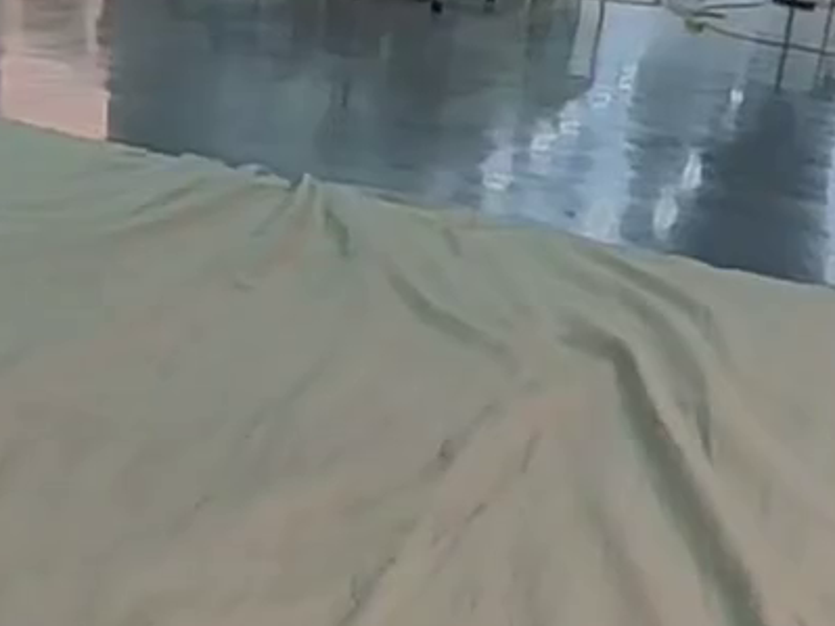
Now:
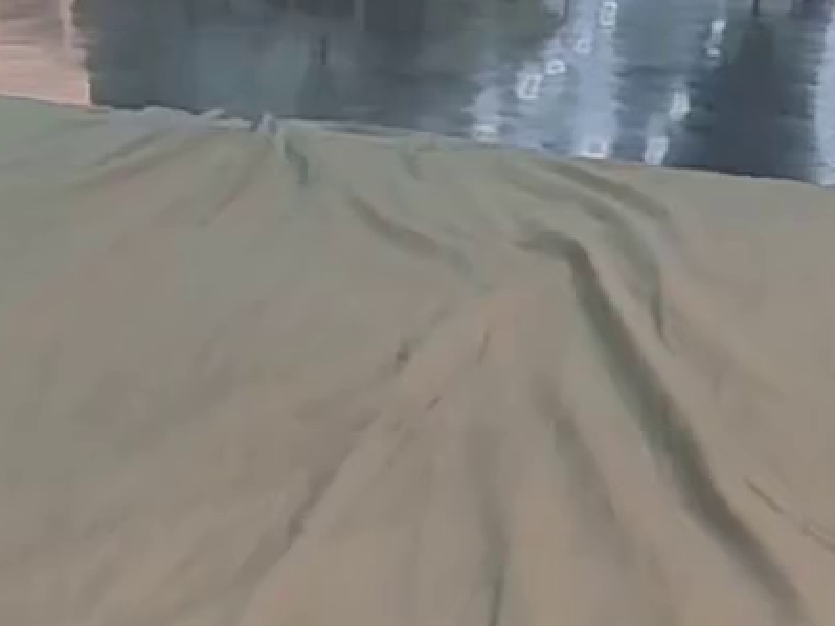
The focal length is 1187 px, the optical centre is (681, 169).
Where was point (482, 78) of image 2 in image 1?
[499, 135]
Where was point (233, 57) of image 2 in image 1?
[254, 89]
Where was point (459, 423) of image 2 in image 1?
[504, 535]
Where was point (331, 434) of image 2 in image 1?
[374, 537]
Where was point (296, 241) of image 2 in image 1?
[335, 318]
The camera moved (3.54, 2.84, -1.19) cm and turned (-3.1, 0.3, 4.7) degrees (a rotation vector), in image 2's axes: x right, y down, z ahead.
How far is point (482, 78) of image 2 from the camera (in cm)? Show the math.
Match in image 1: (499, 135)
Lens distortion: small
With the camera's turn undone = (499, 135) rotated by (3.1, -0.3, -4.7) degrees = (487, 86)
Disparity in y = 86 − 78 = 8 px, too small to triangulate
Depth by eye ≈ 361.3 cm
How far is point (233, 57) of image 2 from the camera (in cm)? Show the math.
Match in image 1: (254, 89)
Lens distortion: too large to triangulate
Depth by eye ≈ 366.0 cm
